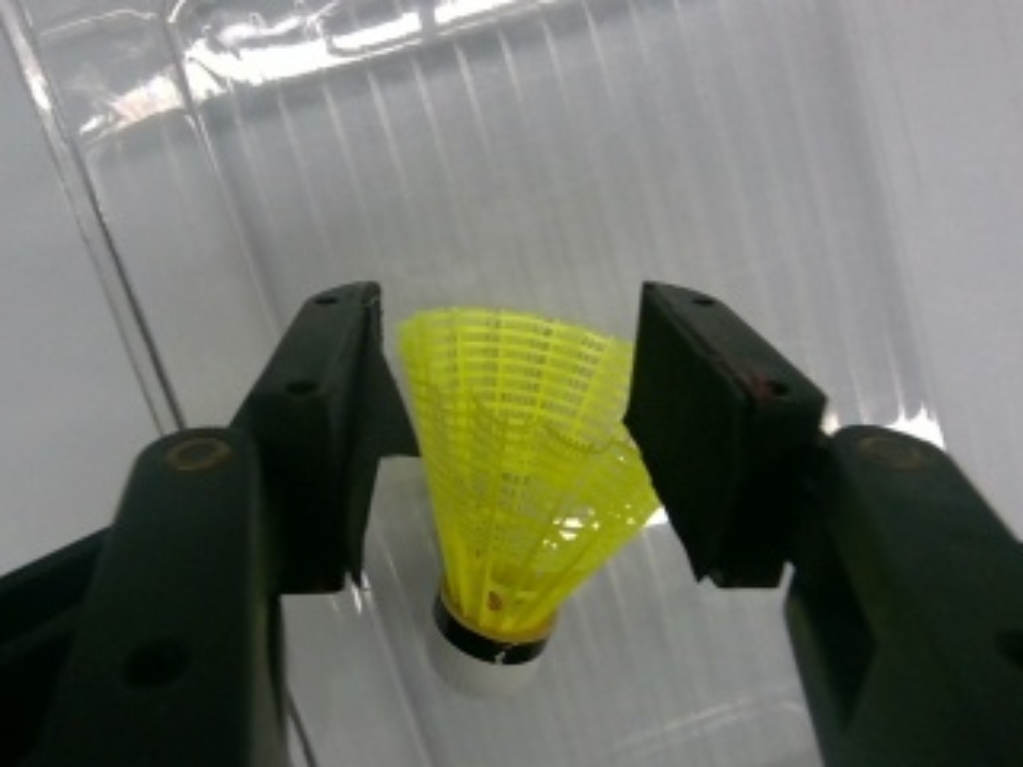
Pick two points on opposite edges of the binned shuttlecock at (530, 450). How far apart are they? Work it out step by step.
Actual size ≈ 6.9 cm
Endpoints: (516, 314), (551, 632)
Size in pixels = √((551 - 516)² + (632 - 314)²) = 320 px
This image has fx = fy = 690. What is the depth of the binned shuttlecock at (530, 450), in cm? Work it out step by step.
Depth = focal length × actual size / size in pixels = 690 × 6.9 / 320 = 14.9 cm
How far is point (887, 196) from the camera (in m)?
0.17
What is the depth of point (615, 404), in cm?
15.9
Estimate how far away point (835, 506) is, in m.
0.07
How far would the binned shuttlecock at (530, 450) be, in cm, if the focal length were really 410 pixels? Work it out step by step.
Depth = focal length × actual size / size in pixels = 410 × 6.9 / 320 = 8.8 cm
